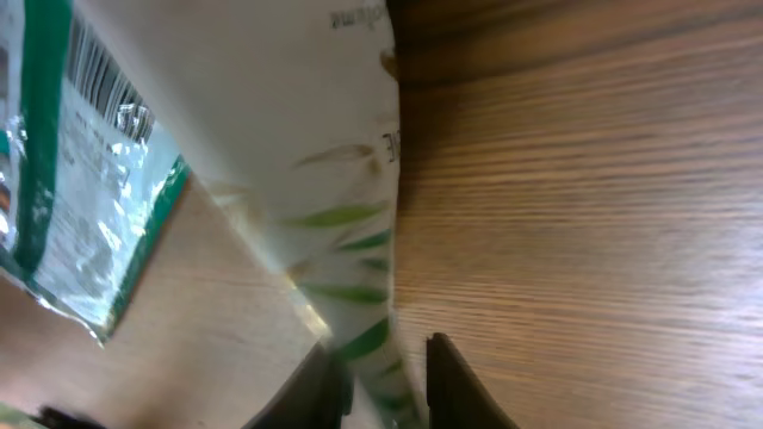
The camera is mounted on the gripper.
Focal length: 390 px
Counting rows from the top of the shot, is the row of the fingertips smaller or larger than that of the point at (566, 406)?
The row number is smaller for the fingertips.

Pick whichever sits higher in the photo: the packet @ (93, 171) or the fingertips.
The packet @ (93, 171) is higher in the photo.

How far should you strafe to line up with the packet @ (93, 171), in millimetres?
Roughly 119 mm to the left.

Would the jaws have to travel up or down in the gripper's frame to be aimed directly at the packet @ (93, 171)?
Go up.

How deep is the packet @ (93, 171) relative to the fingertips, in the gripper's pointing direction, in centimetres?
Around 8.0 cm forward.

